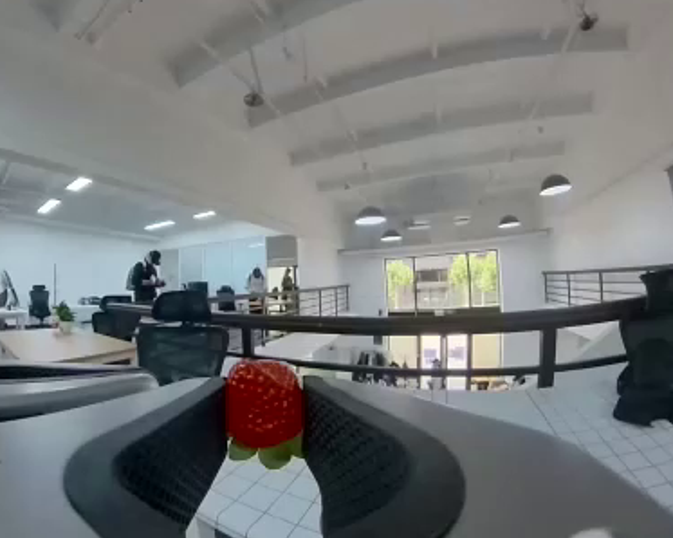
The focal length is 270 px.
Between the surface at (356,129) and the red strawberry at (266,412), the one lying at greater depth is the surface at (356,129).
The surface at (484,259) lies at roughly 6.54 m from the camera.
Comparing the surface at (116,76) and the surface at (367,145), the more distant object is the surface at (367,145).
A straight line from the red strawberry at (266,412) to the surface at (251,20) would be 3.13 m long.
